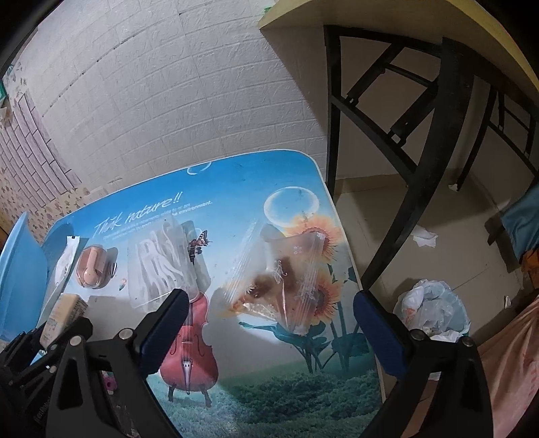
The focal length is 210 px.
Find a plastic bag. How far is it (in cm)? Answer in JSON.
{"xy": [272, 283], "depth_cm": 14.2}
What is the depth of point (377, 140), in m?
0.31
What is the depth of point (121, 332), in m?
0.06
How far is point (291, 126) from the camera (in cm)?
64.5
